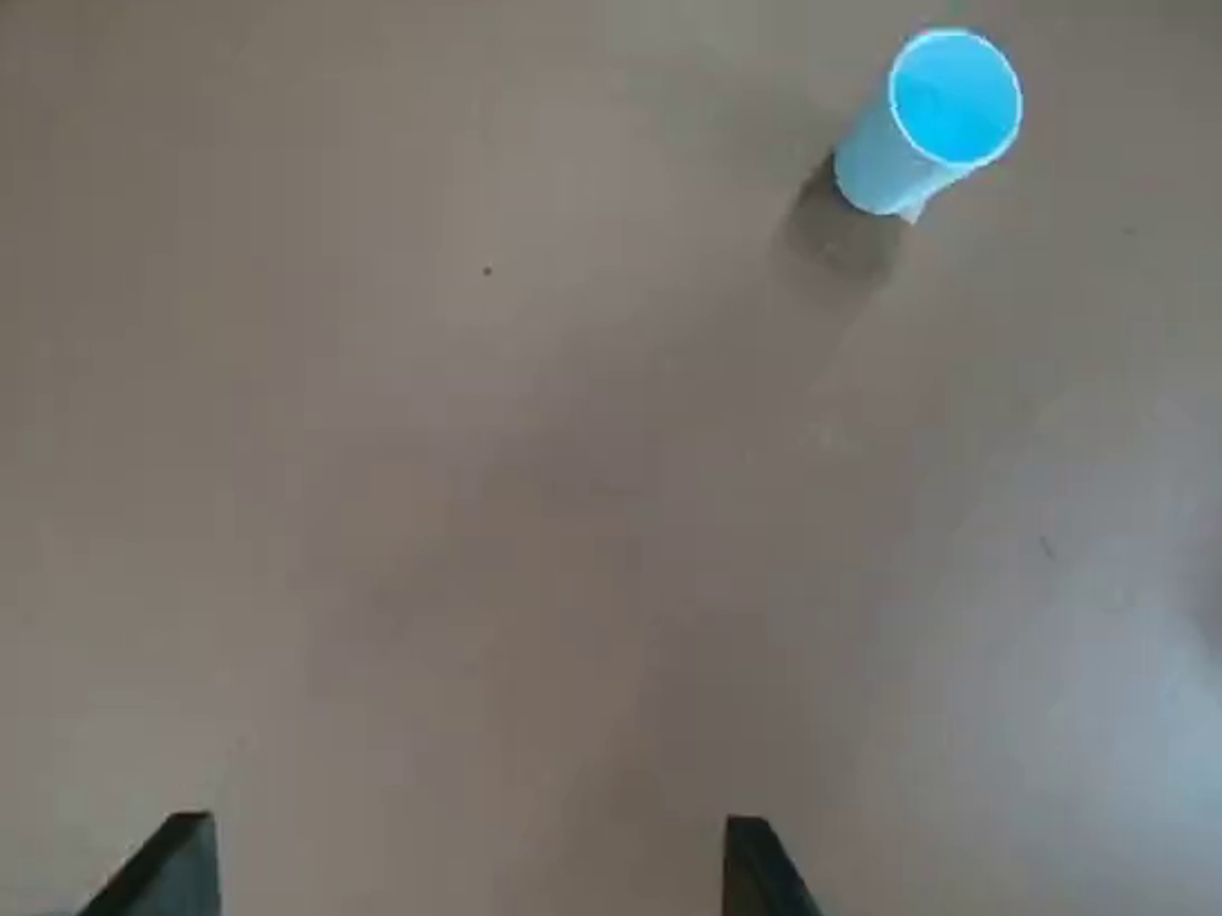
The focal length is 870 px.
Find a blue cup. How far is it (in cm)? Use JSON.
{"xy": [943, 117], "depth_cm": 49.3}
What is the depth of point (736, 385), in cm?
52.4
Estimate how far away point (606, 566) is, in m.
0.504
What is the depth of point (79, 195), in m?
0.457
